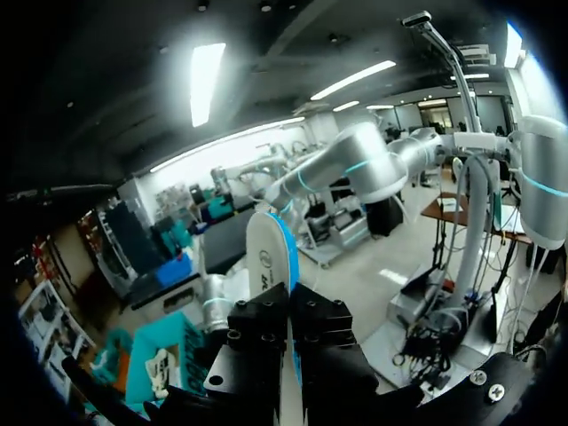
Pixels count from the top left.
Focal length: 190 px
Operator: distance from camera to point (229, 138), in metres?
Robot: Approximately 4.81 m
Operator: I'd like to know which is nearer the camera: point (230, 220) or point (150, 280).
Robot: Point (150, 280)
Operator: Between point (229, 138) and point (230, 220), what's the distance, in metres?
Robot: Approximately 3.63 m
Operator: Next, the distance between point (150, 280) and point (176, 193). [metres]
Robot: Approximately 4.39 m
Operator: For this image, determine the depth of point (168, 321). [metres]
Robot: Approximately 0.56 m
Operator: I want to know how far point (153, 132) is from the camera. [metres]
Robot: Approximately 3.20 m
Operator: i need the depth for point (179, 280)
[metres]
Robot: Approximately 1.20 m
